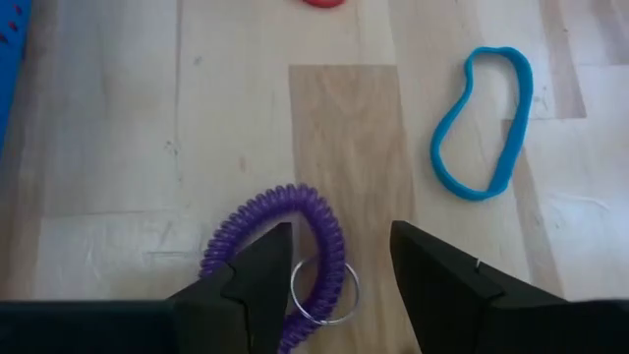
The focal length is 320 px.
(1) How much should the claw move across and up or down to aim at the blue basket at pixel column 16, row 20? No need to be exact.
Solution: 114 millimetres left; 70 millimetres up
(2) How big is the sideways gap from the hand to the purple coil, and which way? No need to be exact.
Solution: 20 millimetres left
